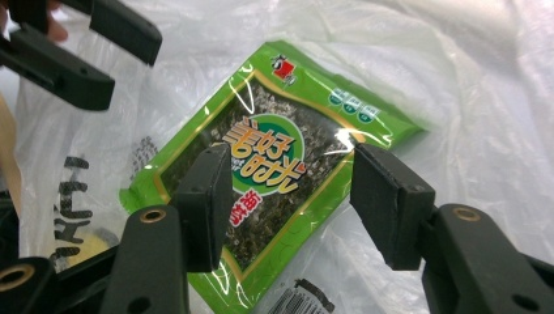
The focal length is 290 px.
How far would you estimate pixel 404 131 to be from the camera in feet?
0.47

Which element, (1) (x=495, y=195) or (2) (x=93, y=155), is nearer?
(1) (x=495, y=195)

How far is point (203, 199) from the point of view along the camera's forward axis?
69 millimetres

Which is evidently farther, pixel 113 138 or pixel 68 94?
pixel 113 138

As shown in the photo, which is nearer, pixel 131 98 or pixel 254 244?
pixel 254 244

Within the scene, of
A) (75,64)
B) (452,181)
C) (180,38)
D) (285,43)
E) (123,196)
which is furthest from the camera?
(180,38)

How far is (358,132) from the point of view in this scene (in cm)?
14.8

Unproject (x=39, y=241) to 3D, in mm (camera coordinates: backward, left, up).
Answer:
(-154, 130, -46)

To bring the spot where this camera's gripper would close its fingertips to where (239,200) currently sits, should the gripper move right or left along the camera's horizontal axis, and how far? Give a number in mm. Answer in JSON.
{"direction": "left", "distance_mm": 29}

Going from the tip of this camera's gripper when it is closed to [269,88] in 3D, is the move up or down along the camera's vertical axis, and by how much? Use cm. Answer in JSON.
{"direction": "up", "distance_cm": 4.9}

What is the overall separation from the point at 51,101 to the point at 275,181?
0.18 m

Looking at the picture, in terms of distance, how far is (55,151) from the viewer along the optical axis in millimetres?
183

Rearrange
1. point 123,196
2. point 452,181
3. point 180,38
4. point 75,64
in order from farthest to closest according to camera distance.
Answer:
point 180,38 → point 123,196 → point 452,181 → point 75,64

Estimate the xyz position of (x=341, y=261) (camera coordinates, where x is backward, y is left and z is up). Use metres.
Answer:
(-0.137, -0.031, -0.050)

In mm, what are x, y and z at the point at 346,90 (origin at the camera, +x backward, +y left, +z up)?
(-162, -40, 38)

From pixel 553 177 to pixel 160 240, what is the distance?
6.84 inches

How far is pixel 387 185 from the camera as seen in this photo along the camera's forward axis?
0.08m

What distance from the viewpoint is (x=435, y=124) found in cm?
15.7

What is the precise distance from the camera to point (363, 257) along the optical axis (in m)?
0.14

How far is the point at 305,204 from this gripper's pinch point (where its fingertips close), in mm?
35

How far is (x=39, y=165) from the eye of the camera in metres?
0.18

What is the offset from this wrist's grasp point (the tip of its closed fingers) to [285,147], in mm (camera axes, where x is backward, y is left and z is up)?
(-48, 4, 12)

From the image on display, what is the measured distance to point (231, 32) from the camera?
0.24 m

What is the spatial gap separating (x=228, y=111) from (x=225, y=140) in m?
0.02

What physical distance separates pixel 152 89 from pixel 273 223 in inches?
6.25

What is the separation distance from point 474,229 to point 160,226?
0.07 m

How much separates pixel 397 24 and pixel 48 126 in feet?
0.82
